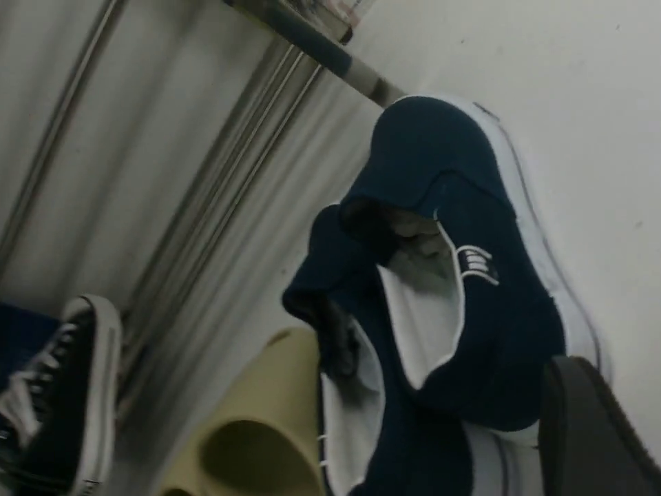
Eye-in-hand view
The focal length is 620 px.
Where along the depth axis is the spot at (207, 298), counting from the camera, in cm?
Around 74.9cm.
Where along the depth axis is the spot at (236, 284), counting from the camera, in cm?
Around 68.7cm.
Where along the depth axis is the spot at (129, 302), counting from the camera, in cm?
Around 81.3cm.
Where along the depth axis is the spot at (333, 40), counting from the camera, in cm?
Around 47.6cm.
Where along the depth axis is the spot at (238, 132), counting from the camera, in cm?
Around 70.0cm.
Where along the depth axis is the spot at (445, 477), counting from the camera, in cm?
Around 27.8cm.
